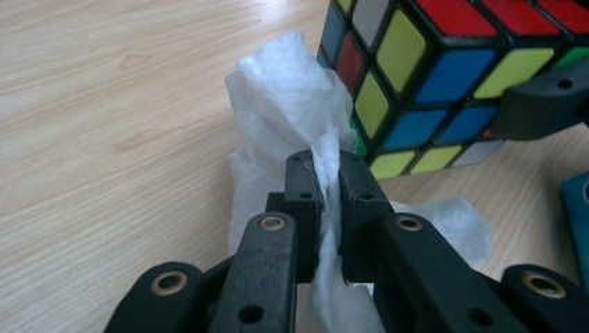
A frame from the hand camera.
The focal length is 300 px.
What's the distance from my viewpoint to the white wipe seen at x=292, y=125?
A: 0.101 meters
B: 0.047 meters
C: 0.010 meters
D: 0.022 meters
A
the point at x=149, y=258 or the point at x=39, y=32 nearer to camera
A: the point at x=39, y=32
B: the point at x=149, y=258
B
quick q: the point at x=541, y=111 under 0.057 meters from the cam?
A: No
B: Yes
A
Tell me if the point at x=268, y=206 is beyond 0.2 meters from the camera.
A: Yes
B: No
B
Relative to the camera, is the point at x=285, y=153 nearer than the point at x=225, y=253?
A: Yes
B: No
A
